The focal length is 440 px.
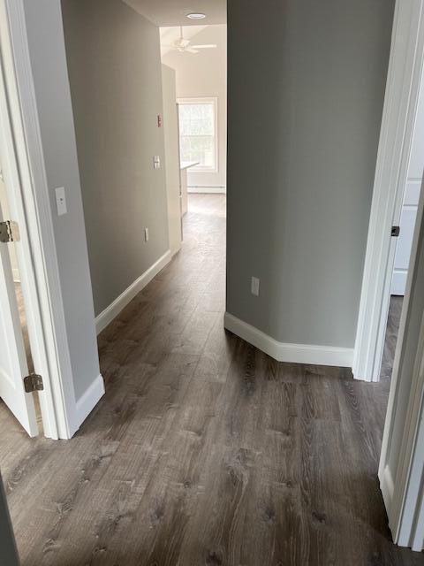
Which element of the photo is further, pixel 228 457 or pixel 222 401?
pixel 222 401

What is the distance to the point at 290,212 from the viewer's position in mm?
2562

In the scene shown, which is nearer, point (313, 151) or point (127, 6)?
point (313, 151)

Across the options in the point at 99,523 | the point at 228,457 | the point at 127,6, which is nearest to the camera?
the point at 99,523

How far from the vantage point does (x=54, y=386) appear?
79.7 inches

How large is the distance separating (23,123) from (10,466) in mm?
1459

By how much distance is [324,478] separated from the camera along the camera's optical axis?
1.88 m

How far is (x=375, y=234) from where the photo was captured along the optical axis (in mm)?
2348

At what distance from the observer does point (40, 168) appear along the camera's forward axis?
68.7 inches

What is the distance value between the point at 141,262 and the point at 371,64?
2600 millimetres

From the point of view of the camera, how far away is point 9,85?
1.60 meters

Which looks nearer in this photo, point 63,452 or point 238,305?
point 63,452

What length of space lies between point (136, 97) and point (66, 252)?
2302 millimetres

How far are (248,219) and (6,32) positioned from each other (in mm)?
1693

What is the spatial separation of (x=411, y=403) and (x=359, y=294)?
46.6 inches

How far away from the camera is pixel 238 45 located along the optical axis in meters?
2.65

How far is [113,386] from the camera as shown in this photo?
258cm

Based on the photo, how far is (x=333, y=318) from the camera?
268cm

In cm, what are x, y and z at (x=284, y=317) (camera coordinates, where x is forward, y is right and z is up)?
(277, 46, -22)

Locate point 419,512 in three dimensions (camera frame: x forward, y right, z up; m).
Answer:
(1.50, 0.71, -0.78)

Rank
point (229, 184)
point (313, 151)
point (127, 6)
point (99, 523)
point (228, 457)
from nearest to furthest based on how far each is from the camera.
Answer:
point (99, 523) → point (228, 457) → point (313, 151) → point (229, 184) → point (127, 6)

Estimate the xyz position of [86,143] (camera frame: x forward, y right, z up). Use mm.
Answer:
(2947, -848, 938)

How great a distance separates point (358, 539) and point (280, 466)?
1.43 feet
